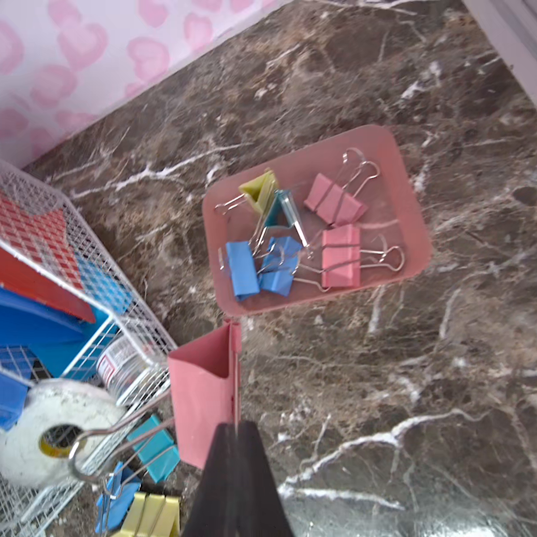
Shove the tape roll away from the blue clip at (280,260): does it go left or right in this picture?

left

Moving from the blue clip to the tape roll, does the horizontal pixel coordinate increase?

no

